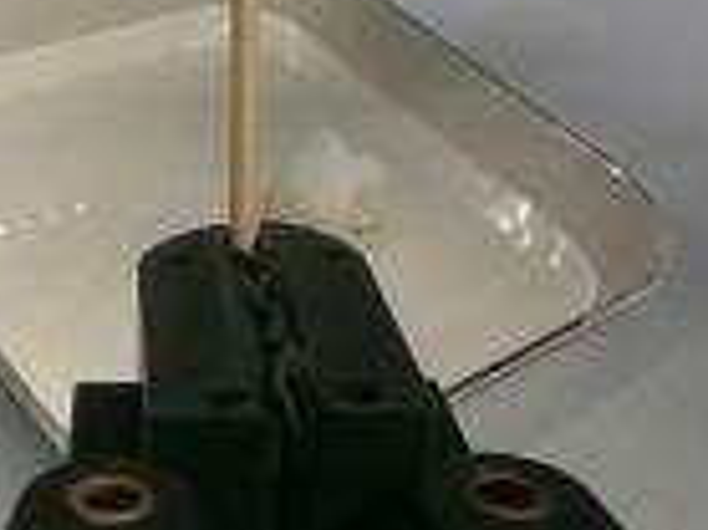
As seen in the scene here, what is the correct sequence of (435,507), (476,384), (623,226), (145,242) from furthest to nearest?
1. (623,226)
2. (145,242)
3. (476,384)
4. (435,507)

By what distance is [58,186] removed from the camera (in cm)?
23.8

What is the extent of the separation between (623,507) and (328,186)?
0.084 metres

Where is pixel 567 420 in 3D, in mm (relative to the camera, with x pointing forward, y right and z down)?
(229, 41, 31)

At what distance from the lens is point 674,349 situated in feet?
0.831

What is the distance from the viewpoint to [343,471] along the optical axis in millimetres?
78

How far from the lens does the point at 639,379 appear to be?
0.801 ft

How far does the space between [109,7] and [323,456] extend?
0.753 ft

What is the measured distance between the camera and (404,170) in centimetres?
27.4

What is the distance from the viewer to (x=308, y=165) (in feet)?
0.777

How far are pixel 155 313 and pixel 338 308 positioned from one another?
0.015 m

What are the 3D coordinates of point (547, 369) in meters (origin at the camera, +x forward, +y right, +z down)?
(0.238, 0.038, 0.022)

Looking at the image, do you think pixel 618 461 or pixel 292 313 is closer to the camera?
pixel 292 313

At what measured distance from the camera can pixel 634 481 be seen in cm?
22.2

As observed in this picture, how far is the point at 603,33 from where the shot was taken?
1.155ft

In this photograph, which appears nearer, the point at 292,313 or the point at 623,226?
the point at 292,313
